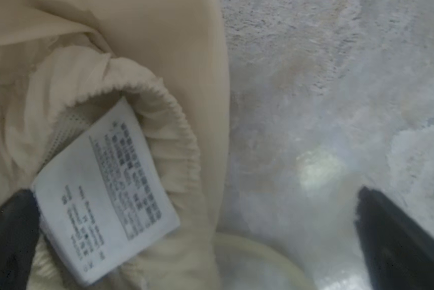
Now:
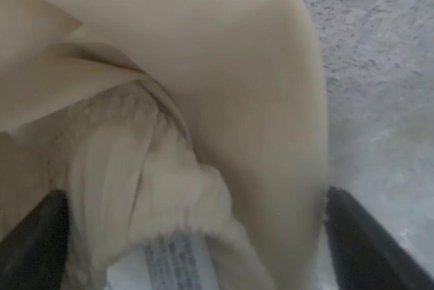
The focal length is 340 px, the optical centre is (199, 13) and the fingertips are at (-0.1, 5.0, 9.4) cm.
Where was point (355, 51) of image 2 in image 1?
[251, 15]
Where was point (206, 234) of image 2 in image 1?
[142, 95]
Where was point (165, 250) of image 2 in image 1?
[109, 142]
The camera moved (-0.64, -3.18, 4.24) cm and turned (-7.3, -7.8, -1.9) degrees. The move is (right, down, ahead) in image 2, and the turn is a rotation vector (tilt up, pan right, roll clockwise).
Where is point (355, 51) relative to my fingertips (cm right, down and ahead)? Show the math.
Match in image 1: (251, 15)
Lens distortion: small
Corrected for the turn = (251, 15) rotated by (7.3, 7.8, 1.9) degrees = (301, -27)
Disparity in y = -27 - 51 = -78 px
Pixels from centre = -27 - 13 = -40 px
Depth = (focal length * move down - pixels from centre * move ahead) / disparity = (340 * (-3.18) - (-40) * 4.24) / (-78) = (-1081.2 - (-169.6)) / (-78) = -911.6 / (-78) = 11.7 cm
Right of the camera = (x - centre x) * depth / focal length = (355 - 199) * 11.7 / 340 = 5.4 cm
Down from the camera = (y - centre y) * depth / focal length = (51 - 13) * 11.7 / 340 = 1.3 cm
From the fingertips = (right, down, depth) - fingertips = (5.4, 1.3, 11.7) - (-0.1, 5.0, 9.4) = (5.5, -3.7, 2.3) cm
Between the fingers? no
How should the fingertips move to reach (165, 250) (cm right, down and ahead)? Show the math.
Match in image 1: (109, 142)
Lens distortion: small
Corrected for the turn = (109, 142) rotated by (7.3, 7.8, 1.9) degrees = (156, 90)
Disparity in y = 90 - 250 = -160 px
Pixels from centre = 90 - 13 = 77 px
Depth = (focal length * move down - pixels from centre * move ahead) / disparity = (340 * (-3.18) - 77 * 4.24) / (-160) = (-1081.2 - 326.48) / (-160) = -1407.68 / (-160) = 8.8 cm
Right of the camera ≈ -0.9 cm
Down from the camera ≈ 5.7 cm
From the fingertips = (right, down, depth) - fingertips = (-0.9, 5.7, 8.8) - (-0.1, 5.0, 9.4) = (-0.8, 0.7, -0.6) cm
Between the fingers? yes
